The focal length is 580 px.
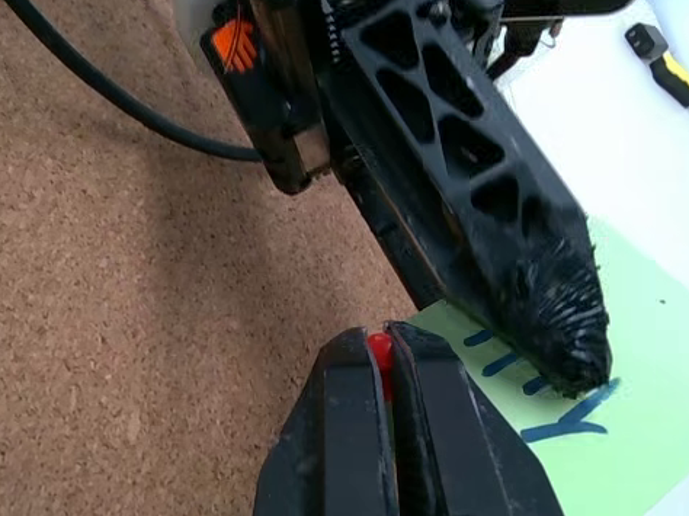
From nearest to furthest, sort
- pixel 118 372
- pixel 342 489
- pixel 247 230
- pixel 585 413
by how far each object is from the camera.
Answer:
pixel 342 489
pixel 585 413
pixel 118 372
pixel 247 230

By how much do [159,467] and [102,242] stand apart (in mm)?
68

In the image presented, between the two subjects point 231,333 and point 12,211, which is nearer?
point 12,211

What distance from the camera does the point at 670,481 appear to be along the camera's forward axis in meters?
0.09

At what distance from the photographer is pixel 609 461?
9.3 centimetres

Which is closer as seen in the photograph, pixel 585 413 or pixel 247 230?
pixel 585 413

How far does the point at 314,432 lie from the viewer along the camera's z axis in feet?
0.23

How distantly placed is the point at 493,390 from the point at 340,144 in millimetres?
58

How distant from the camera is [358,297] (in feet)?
0.72

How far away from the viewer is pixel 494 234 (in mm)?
97

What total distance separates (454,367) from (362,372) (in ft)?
0.04

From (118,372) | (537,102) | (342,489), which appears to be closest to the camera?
(342,489)

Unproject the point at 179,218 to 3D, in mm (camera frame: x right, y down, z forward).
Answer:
(-54, -13, 187)

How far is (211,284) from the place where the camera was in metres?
0.18

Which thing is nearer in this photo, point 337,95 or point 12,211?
point 337,95

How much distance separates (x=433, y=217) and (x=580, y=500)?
0.05m

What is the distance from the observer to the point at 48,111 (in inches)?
6.99

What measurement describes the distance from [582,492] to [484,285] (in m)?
0.04

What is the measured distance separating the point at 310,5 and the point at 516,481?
0.08 metres

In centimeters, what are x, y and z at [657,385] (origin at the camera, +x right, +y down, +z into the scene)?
(5.5, 2.2, 10.0)

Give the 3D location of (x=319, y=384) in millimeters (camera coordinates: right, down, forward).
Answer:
(-3, 17, 76)

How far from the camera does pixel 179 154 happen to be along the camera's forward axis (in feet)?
0.66

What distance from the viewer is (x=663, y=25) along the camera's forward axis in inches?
32.27
